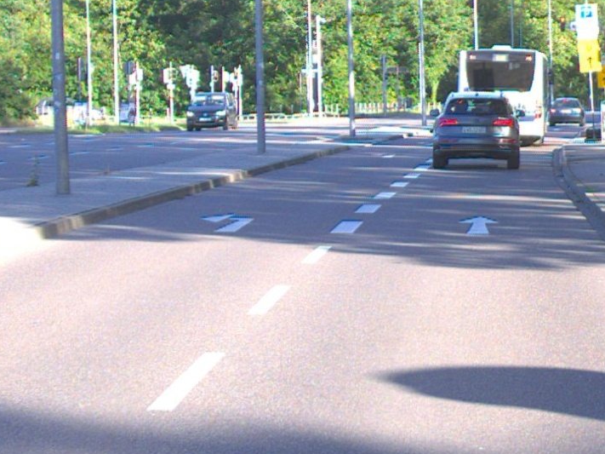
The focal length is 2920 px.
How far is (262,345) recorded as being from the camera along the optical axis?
17.8 metres

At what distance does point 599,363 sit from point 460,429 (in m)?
3.41

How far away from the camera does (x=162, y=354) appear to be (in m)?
17.0

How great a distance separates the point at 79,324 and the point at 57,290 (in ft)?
11.9

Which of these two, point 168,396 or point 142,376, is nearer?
point 168,396

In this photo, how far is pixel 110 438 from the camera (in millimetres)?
13131

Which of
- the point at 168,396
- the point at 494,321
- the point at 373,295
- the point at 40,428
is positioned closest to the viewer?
the point at 40,428

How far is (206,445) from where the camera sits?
1281 centimetres

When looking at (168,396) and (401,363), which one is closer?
(168,396)

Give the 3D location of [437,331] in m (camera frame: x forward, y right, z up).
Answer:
(18.65, 0.87, -0.67)

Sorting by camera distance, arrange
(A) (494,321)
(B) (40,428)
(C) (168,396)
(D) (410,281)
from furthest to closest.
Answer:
(D) (410,281), (A) (494,321), (C) (168,396), (B) (40,428)

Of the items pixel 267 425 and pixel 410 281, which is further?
pixel 410 281

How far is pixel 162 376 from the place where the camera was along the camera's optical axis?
15932mm

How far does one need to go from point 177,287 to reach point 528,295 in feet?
9.15

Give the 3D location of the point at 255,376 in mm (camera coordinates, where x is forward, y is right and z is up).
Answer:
(15927, -253, -808)

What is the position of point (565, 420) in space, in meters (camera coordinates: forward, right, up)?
(14.04, 1.27, -0.92)

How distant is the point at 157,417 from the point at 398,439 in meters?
1.37

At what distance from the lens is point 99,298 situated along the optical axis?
21612 millimetres

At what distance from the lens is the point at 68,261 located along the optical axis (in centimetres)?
2649

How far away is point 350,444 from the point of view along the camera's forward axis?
12892 mm

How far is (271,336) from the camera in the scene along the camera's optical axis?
1846 cm

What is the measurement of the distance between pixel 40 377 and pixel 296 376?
1386mm

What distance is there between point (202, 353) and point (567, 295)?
5534 mm
